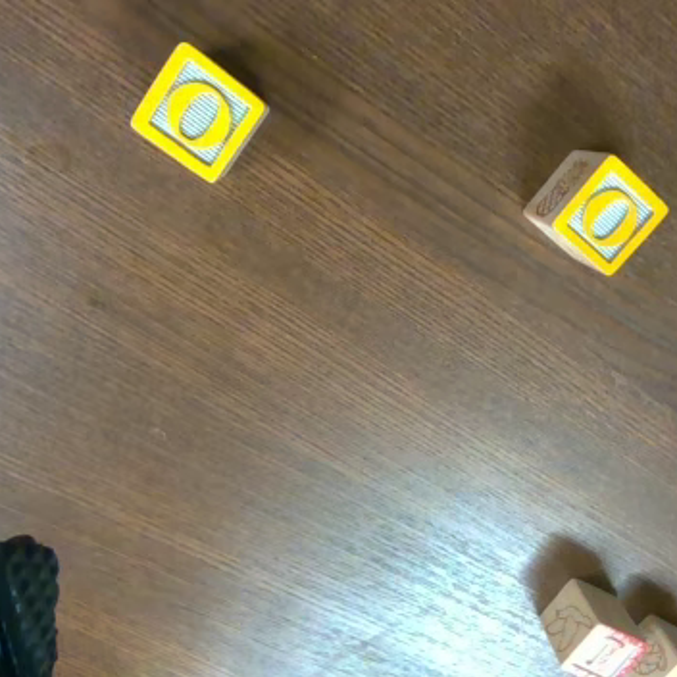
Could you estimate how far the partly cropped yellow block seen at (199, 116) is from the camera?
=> 18.9 centimetres.
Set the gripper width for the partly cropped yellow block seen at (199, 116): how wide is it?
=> 3.1 centimetres.
